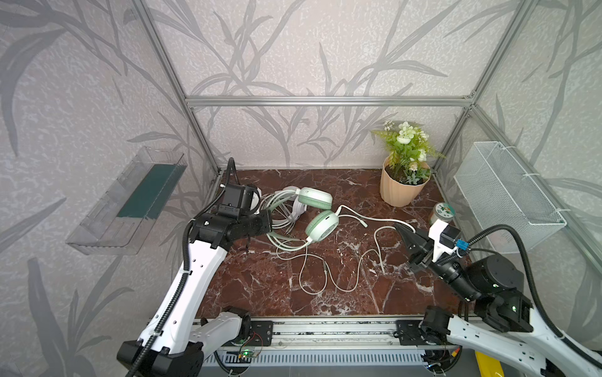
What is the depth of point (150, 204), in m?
0.626
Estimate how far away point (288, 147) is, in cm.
118.2
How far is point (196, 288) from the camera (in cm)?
41.2
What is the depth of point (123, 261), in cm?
68.5
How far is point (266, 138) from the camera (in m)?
1.131
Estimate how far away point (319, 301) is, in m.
0.820
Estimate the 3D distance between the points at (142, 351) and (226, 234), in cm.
21.1
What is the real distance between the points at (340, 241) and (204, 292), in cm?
61.8
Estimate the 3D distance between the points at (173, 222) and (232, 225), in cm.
59.7
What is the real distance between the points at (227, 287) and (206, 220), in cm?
49.6
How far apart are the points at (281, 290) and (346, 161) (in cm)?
72.1
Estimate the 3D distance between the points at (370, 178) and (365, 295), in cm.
58.3
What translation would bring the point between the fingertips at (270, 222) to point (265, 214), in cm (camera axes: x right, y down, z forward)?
0.7, -3.5, -10.2
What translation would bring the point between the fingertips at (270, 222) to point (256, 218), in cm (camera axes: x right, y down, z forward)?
-1.4, -2.6, -11.3
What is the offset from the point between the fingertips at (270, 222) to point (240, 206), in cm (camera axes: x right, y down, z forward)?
-3.2, -6.4, -19.6
